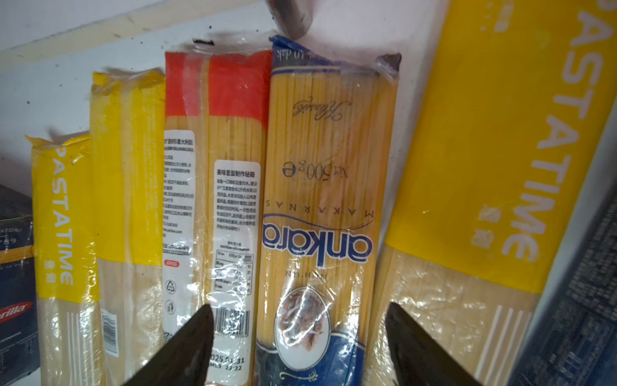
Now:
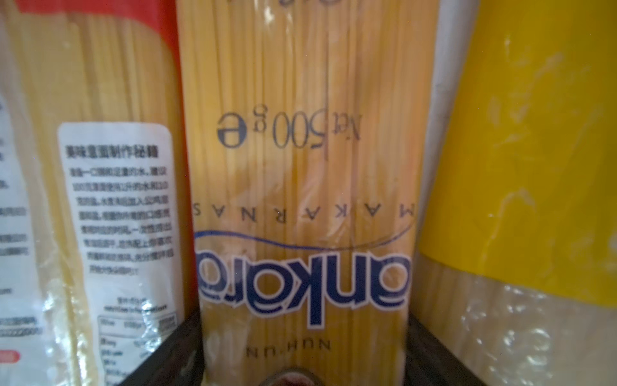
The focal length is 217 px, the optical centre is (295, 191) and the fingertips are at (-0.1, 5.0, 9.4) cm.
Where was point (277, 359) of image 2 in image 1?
[299, 279]
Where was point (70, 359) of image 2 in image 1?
[200, 270]
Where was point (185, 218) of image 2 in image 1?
[261, 207]
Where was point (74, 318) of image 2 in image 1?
[205, 249]
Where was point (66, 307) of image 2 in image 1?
[203, 243]
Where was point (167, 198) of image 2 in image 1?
[255, 196]
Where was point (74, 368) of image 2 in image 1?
[201, 275]
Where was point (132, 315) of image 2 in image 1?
[233, 251]
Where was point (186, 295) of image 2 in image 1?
[258, 244]
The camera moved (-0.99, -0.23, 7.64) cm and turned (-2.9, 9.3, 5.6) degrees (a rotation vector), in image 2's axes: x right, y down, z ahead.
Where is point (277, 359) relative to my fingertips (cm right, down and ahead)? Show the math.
Same point in image 1: (299, 279)
Lens distortion: small
Corrected for the turn = (299, 279) rotated by (2.9, -9.3, -5.6) degrees = (272, 268)
Disparity in y = 268 - 359 = -91 px
Pixels from centre = 268 - 191 = 77 px
Depth = (focal length · move down - pixels from centre · move ahead) / disparity = (217 · (-0.23) - 77 · 7.64) / (-91) = (-49.91 - 588.28) / (-91) = -638.19 / (-91) = 7.0 cm
Right of the camera ≈ -0.6 cm
Down from the camera ≈ 5.1 cm
Offset = (right, down, depth) - fingertips = (-0.6, 5.1, 7.0) - (-0.1, 5.0, 9.4) = (-0.5, 0.1, -2.4) cm
Is that point where the fingertips would close? maybe
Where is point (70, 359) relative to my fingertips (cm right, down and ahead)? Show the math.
Same point in image 1: (200, 270)
Lens distortion: small
Corrected for the turn = (200, 270) rotated by (2.9, -9.3, -5.6) degrees = (165, 275)
Disparity in x = 165 - 70 = 95 px
Pixels from centre = 165 - 295 = -130 px
Depth = (focal length · move right - pixels from centre · move ahead) / disparity = (217 · (-0.99) - (-130) · 7.64) / 95 = (-214.83 - (-993.2)) / 95 = 778.37 / 95 = 8.2 cm
Right of the camera ≈ -8.6 cm
Down from the camera ≈ 6.0 cm
Offset = (right, down, depth) - fingertips = (-8.6, 6.0, 8.2) - (-0.1, 5.0, 9.4) = (-8.5, 1.0, -1.2) cm
Is that point where the fingertips would close? no
